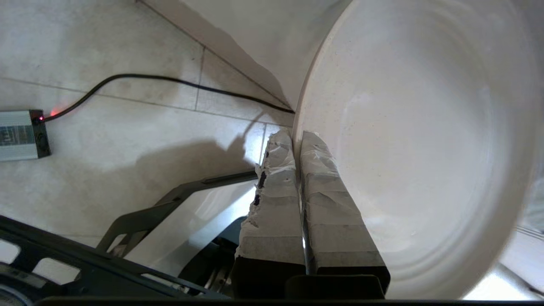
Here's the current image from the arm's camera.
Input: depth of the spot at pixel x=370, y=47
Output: Maybe 15 cm.
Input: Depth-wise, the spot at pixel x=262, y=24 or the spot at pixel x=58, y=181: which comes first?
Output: Pretty sure it's the spot at pixel x=262, y=24.
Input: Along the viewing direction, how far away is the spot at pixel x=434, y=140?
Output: It's about 18 cm away.
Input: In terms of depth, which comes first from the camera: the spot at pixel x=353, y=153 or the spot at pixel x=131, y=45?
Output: Pretty sure it's the spot at pixel x=353, y=153.
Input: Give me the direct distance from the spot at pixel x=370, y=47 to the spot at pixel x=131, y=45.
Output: The distance is about 62 cm.
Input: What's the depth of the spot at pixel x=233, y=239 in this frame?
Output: Roughly 50 cm.
